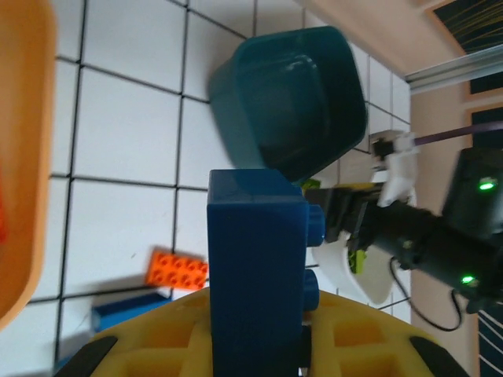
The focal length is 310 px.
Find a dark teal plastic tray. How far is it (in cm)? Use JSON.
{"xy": [287, 102], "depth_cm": 44.1}
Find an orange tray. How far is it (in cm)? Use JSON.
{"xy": [27, 20], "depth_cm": 21.1}
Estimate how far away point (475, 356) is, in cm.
64.3
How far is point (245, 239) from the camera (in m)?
0.059
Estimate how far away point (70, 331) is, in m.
0.256
